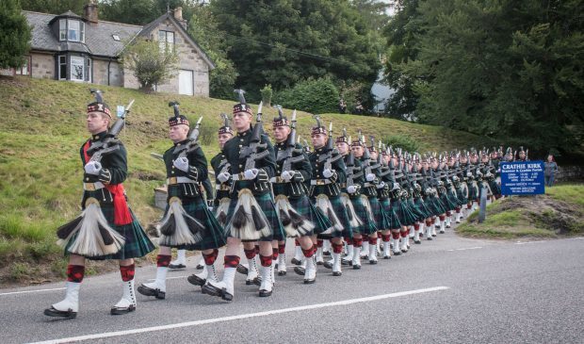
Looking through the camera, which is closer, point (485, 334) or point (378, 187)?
point (485, 334)

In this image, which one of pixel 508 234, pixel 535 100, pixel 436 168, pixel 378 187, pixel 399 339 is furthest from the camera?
pixel 535 100

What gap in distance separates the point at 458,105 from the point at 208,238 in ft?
103

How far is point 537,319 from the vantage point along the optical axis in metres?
5.67

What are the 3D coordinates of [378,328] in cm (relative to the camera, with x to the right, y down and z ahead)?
(74, 134, 535)

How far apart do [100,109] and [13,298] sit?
2670 millimetres

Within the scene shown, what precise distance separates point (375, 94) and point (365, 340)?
52485 millimetres

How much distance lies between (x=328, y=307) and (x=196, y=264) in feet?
16.8

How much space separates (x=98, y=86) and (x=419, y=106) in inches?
821

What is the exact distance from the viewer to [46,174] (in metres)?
13.4

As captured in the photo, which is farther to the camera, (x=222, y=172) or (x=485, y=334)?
(x=222, y=172)

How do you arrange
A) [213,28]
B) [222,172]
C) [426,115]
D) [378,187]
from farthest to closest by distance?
1. [213,28]
2. [426,115]
3. [378,187]
4. [222,172]

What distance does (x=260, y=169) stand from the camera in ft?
24.6

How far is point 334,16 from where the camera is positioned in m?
54.2

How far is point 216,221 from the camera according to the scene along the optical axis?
7.73 metres

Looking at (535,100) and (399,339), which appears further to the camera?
(535,100)

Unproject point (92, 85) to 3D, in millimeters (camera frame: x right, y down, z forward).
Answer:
(-11258, -4897, 35250)

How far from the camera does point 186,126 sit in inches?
303

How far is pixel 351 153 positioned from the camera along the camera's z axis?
1116cm

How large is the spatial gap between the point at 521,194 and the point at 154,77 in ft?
81.0

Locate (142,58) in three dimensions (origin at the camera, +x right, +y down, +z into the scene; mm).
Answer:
(-8683, -6574, 36281)

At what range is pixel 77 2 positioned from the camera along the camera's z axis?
2094 inches

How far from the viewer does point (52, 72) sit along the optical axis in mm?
41219
